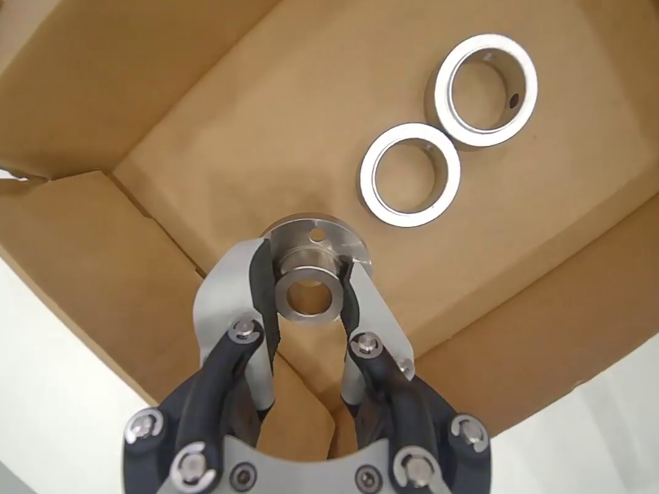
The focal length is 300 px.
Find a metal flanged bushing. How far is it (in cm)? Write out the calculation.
Position in the image: (497, 51)
Endpoints: (448, 134), (522, 48)
Span in pixels = √((522 − 448)² + (134 − 48)²) = 113 px
Real span ≈ 5.1 cm
Distance = focal length × real span ÷ span in pixels = 300 × 5.1 ÷ 113 = 13.5 cm
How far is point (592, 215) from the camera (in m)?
0.155
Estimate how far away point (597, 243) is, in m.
0.157
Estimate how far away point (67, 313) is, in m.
0.113
